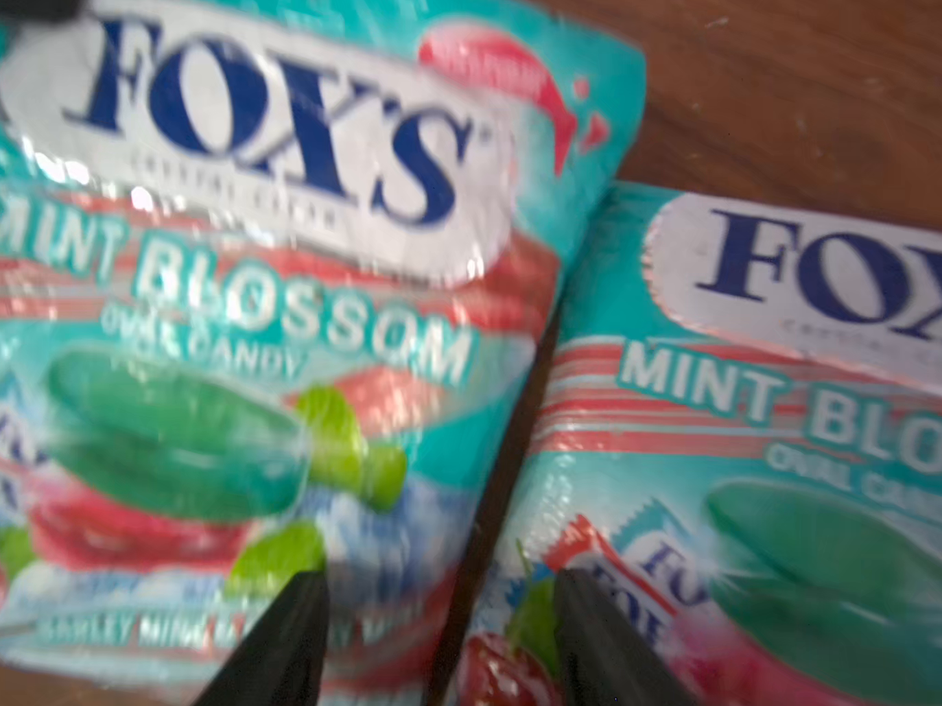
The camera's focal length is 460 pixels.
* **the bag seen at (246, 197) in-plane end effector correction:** Left by 0.035 m / up by 0.070 m
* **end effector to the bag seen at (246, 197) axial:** 0.030 m
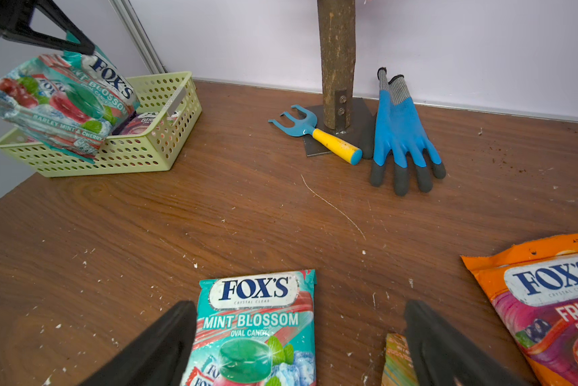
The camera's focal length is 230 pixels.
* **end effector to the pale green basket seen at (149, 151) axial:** 0.311 m
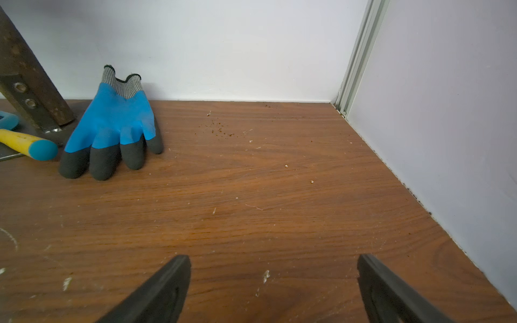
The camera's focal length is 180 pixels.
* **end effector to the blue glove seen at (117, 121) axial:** 0.222 m
